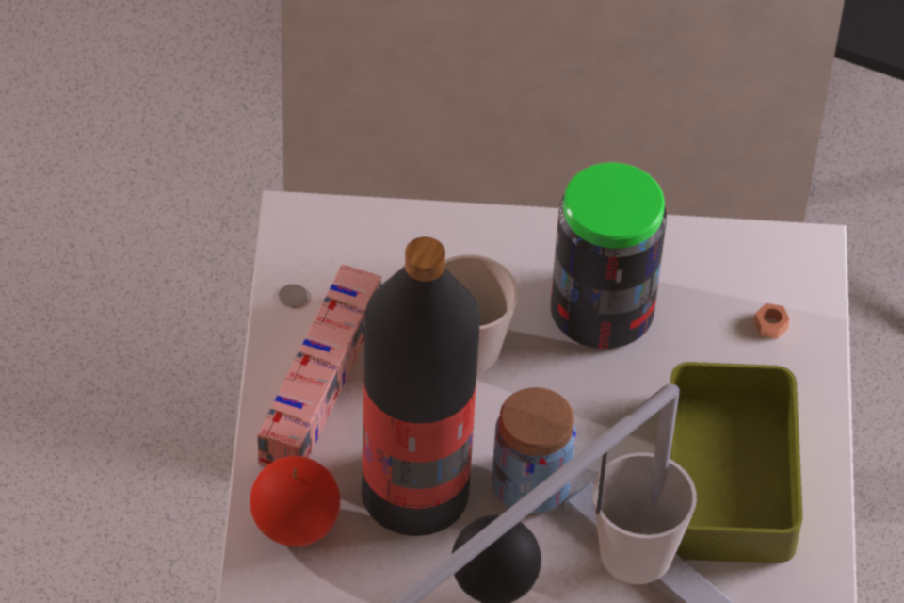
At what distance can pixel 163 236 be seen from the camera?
4.028 meters

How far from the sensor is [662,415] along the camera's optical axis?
2.514m

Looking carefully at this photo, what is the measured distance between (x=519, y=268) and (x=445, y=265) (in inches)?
4.52

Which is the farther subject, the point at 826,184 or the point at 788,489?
the point at 826,184

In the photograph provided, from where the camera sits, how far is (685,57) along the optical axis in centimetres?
319.1

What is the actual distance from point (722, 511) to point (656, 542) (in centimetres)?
18.4

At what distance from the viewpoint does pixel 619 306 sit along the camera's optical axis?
2.752 m

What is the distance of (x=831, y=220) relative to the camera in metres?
4.078

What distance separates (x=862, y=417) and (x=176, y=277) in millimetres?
834

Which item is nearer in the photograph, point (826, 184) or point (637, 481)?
point (637, 481)

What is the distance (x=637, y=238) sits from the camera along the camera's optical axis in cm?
269.2

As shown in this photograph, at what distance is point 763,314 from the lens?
2.817 metres

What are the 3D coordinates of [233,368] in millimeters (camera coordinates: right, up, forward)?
(-258, -79, 3909)

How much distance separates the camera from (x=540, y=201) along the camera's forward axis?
337.2 centimetres

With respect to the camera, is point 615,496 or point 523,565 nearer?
point 523,565

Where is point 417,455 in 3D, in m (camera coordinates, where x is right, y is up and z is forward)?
(-0.027, -0.120, 2.592)

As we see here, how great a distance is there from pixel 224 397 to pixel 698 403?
121.1cm
